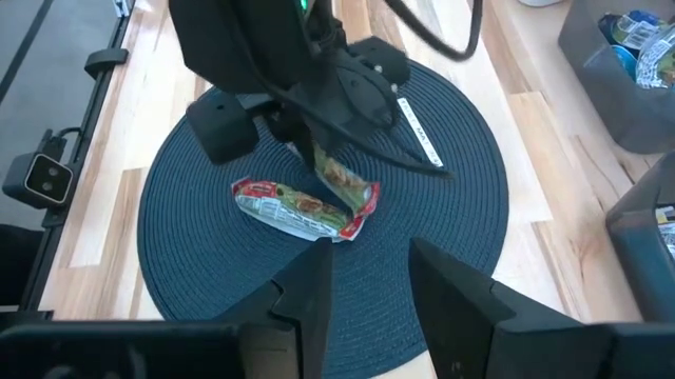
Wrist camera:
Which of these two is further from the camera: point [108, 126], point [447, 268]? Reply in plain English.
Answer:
Point [108, 126] is more distant.
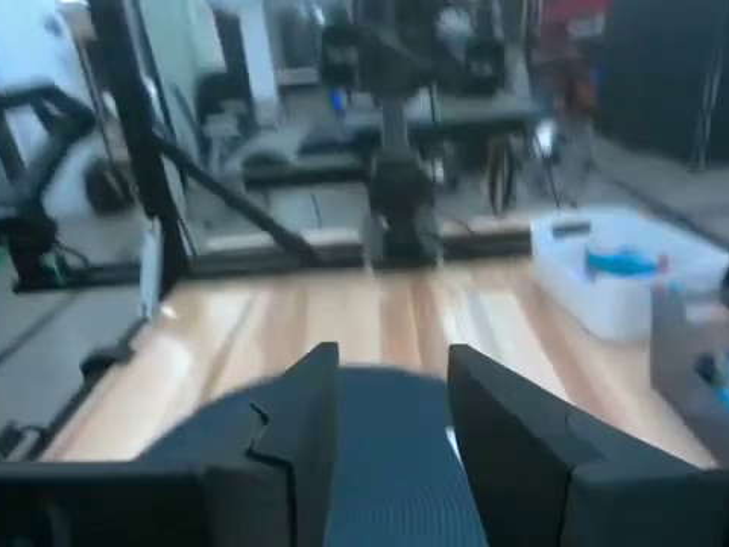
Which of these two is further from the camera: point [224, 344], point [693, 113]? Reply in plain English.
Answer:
Point [693, 113] is more distant.
